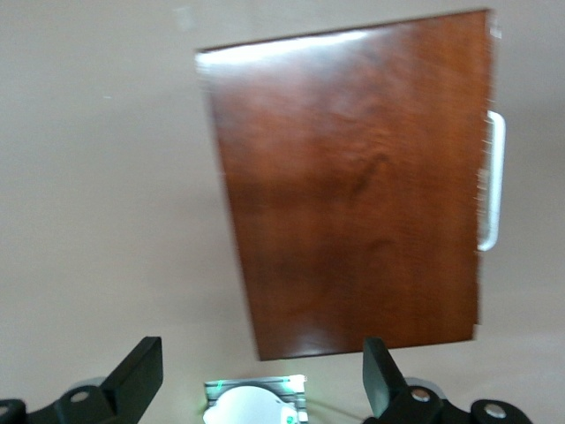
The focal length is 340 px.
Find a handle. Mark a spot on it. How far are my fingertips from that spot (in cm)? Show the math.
Where the fingertips would meet: at (263, 345), depth: about 16.4 cm
Handle: at (495, 154), depth: about 53.1 cm
Ahead = object depth - fingertip depth = 53.1 - 16.4 = 36.7 cm
Right of the fingertips: about 34.0 cm
Down from the fingertips: about -15.9 cm
Straight-line distance = sqrt(ahead^2 + right^2 + down^2) = sqrt(36.7^2 + 34.0^2 + (-15.9)^2) = 52.5 cm
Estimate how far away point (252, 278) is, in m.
0.374
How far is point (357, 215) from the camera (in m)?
0.348
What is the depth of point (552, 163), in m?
0.533
